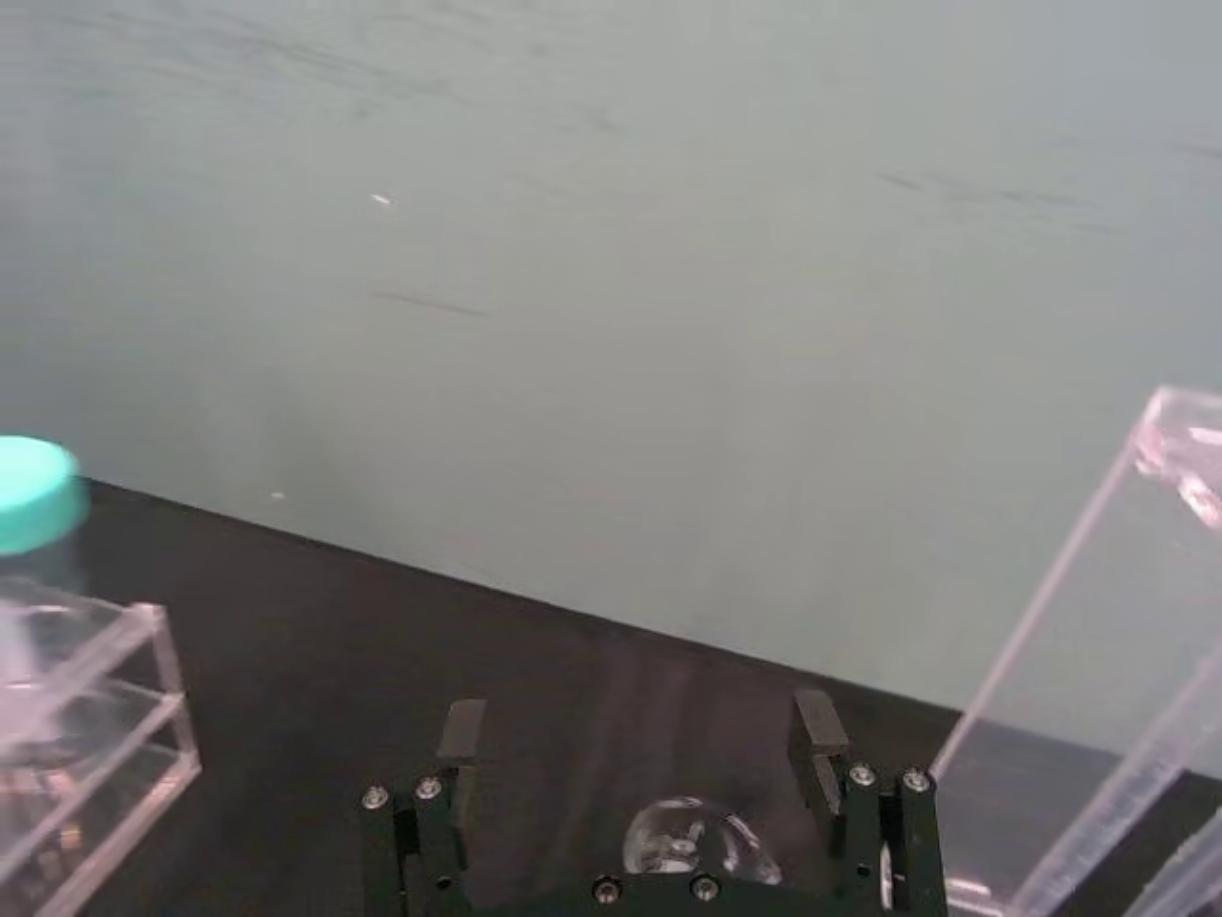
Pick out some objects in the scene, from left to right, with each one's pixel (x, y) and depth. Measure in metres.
- clear plastic box: [94, 749], 0.209 m
- clear glass object: [676, 833], 0.259 m

